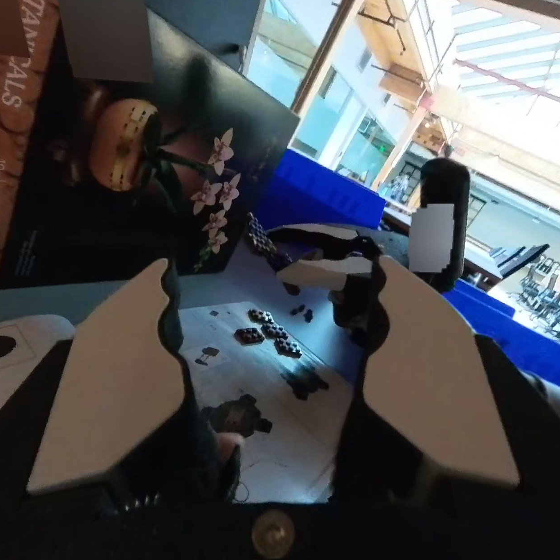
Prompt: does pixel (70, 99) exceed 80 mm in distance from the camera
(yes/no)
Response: Yes.

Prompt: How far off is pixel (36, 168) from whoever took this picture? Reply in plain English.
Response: Approximately 205 mm.

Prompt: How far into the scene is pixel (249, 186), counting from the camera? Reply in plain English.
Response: I'd say 367 mm.

